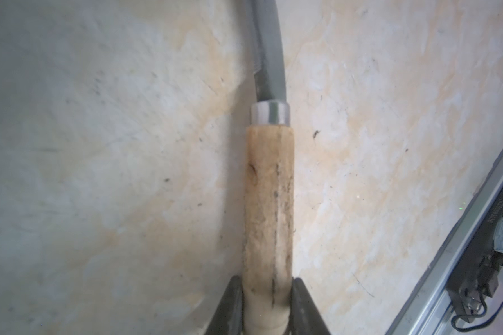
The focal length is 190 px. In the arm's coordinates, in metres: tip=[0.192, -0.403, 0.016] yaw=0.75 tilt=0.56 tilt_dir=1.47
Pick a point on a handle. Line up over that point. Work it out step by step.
Handle: at (264, 273)
Going straight down, the gripper lands at: (260, 282)
Gap right in the picture: about -0.007 m, after correcting for the viewing angle (in raw pixels, the point is right of the landing spot)
Gap up in the picture: about 0.017 m
Picture right, in the arm's axes = (cos(yaw), sin(yaw)) = (cos(0.75), sin(0.75)) = (0.732, 0.682)
Picture up, in the arm's axes = (-sin(yaw), cos(yaw)) = (-0.682, 0.732)
Move = gap right * picture right + gap up * picture up = -0.007 * (0.732, 0.682) + 0.017 * (-0.682, 0.732) = (-0.017, 0.008) m
Goal = tip + move = (0.192, -0.403) + (-0.017, 0.008) = (0.175, -0.395) m
Length of the move = sqrt((-0.017)^2 + 0.008^2) = 0.019 m
Lined up already (within 0.02 m)? 0.019 < 0.02, so yes
